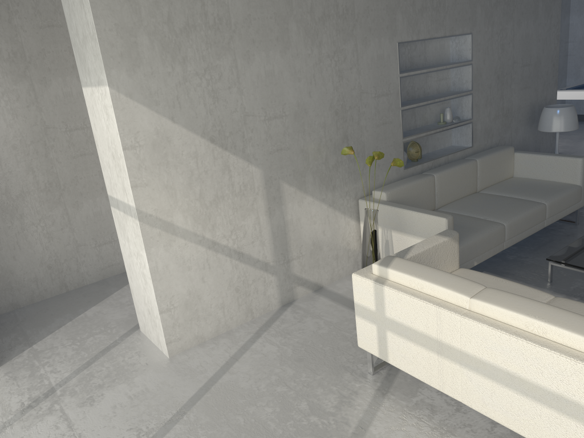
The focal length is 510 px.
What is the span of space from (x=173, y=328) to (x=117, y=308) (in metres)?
0.98

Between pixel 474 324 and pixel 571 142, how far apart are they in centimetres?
638

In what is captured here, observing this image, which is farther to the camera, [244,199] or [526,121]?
[526,121]

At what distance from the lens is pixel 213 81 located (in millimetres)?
2964

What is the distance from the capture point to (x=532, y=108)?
5.11m

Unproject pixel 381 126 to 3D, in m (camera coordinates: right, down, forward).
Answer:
(0.68, -0.71, 3.86)

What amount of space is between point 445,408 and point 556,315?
81 cm

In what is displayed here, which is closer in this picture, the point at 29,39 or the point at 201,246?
the point at 201,246

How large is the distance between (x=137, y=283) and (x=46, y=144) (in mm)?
1576

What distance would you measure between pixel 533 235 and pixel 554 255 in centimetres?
90

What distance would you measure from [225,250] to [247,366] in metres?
0.74

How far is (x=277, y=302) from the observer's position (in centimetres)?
357

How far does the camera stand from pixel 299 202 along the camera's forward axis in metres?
3.52

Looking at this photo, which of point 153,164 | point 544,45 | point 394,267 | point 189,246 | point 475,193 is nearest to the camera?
point 394,267

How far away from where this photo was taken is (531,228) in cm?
387

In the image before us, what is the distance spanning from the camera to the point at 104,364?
3.15 m

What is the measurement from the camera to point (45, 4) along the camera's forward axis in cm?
380

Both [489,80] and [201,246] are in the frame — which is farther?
[489,80]

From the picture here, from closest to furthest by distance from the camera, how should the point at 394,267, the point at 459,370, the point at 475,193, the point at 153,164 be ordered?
1. the point at 459,370
2. the point at 394,267
3. the point at 153,164
4. the point at 475,193

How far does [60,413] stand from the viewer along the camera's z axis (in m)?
2.74

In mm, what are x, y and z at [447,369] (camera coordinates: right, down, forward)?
(690, 667, 2237)

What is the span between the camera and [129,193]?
2837mm

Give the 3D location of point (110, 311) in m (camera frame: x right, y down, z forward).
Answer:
(-1.38, 0.70, 3.85)
